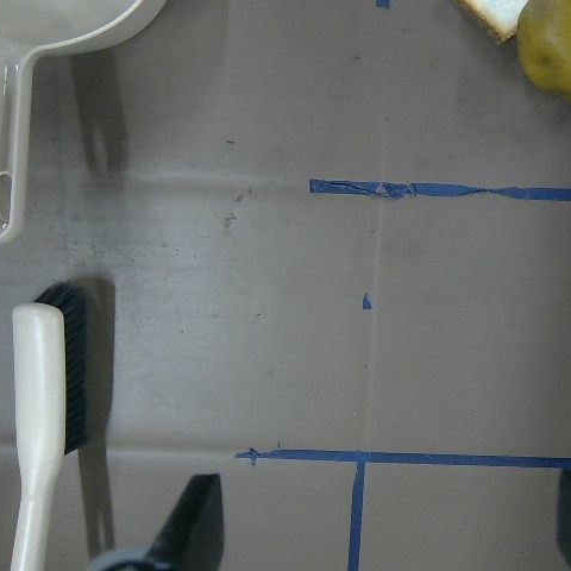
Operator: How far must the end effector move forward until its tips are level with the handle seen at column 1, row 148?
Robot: Approximately 22.0 centimeters.
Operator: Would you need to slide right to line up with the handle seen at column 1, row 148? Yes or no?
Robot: No.
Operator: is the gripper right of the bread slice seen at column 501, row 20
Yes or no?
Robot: No.
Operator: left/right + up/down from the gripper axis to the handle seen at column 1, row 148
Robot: Left: 24.3 centimeters, then up: 13.1 centimeters.
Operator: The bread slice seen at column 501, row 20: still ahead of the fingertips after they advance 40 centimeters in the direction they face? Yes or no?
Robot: No.
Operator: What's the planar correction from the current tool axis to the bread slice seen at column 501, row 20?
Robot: Right: 10.2 centimeters, then up: 23.1 centimeters.
